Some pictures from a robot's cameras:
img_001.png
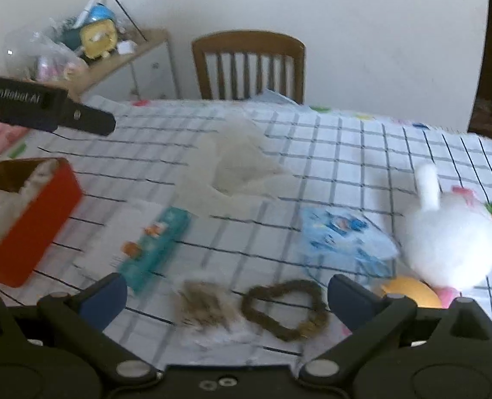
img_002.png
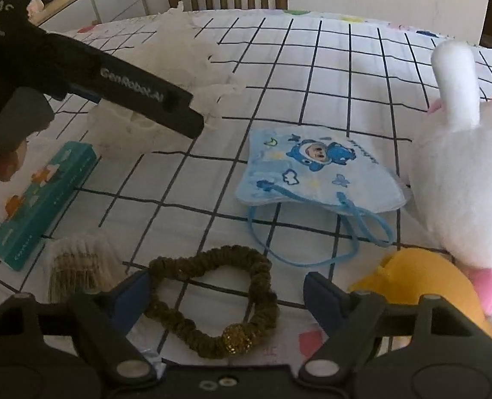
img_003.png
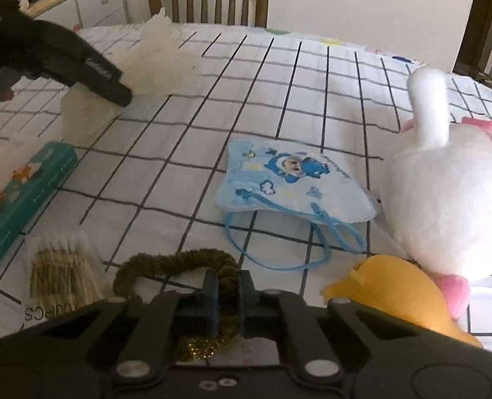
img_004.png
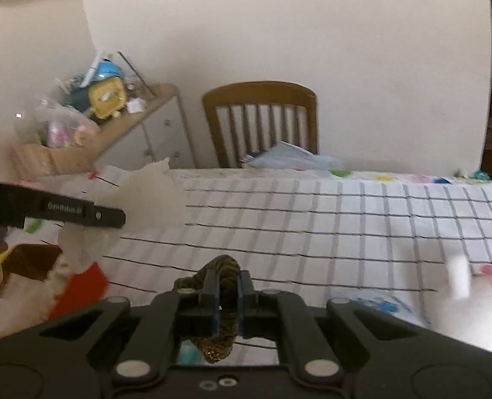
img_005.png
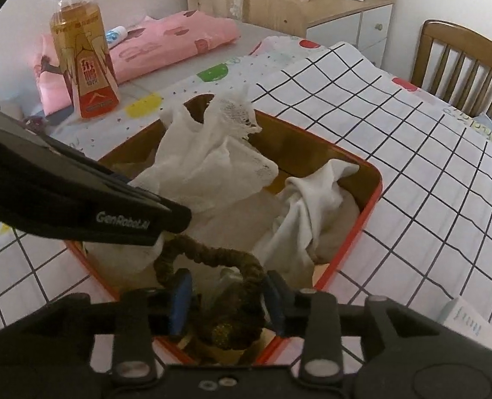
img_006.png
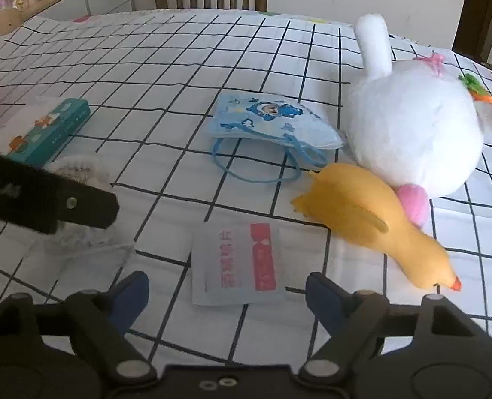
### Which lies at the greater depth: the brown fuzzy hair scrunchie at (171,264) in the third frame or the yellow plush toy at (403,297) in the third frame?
The brown fuzzy hair scrunchie.

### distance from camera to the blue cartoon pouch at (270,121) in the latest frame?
25.0 centimeters.

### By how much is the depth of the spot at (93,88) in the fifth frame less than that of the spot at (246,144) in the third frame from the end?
90.9 centimeters.

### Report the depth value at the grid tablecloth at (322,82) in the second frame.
27.8 centimeters.

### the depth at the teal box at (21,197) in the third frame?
18.8 centimeters.

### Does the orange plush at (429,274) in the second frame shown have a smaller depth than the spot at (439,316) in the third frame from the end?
Yes.

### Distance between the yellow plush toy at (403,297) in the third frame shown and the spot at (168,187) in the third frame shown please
16.6 centimeters.

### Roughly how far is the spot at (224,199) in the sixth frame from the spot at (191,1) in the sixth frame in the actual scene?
109.1 centimeters.

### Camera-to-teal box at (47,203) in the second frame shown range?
19.8 centimeters.

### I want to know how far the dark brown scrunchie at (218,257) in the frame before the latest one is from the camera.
14.9 centimeters.

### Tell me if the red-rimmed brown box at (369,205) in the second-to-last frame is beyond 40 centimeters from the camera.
No.

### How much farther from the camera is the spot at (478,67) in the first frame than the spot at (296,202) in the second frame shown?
73.6 centimeters.

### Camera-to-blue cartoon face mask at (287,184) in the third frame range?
21.2 centimeters.

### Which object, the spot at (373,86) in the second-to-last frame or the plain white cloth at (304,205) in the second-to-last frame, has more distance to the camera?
The spot at (373,86) in the second-to-last frame.

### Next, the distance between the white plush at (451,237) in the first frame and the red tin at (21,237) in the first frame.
43.7 centimeters.

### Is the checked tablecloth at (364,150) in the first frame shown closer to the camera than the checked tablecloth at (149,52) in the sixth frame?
No.

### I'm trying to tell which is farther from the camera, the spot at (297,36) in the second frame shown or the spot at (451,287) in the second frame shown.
The spot at (297,36) in the second frame shown.

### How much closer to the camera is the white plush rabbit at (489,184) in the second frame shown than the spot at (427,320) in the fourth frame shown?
17.6 centimeters.

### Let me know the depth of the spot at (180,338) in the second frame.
14.9 centimeters.

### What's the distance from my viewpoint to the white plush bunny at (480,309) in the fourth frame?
20.6 centimeters.

